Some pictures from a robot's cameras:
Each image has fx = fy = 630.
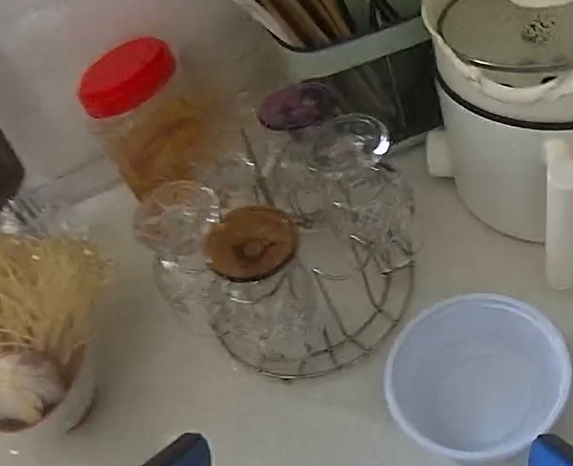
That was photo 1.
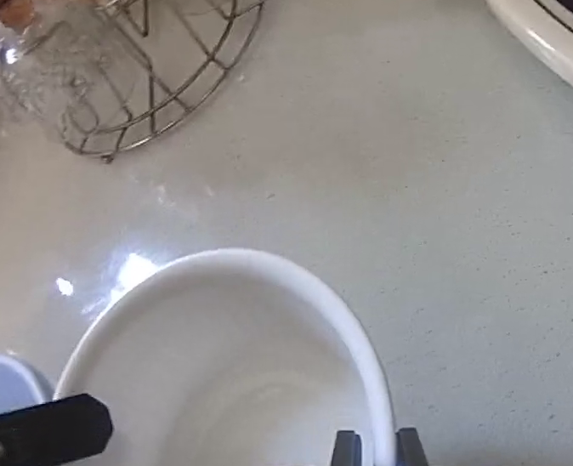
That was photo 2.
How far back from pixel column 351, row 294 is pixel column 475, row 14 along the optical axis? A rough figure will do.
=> Approx. 4 cm.
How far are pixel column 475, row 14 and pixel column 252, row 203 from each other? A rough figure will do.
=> Approx. 15 cm.
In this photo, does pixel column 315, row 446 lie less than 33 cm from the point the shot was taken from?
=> Yes.
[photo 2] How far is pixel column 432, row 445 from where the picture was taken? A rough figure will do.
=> Approx. 22 cm.
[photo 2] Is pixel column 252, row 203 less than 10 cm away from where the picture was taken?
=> No.
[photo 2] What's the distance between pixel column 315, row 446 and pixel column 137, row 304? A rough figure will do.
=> Approx. 6 cm.
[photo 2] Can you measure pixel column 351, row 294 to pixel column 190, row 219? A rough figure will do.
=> Approx. 10 cm.
